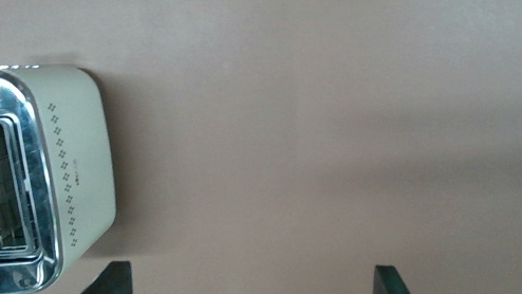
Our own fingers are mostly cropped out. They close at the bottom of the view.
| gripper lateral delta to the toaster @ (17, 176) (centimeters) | left: 26.4 |
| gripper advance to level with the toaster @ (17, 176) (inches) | 10.3 |
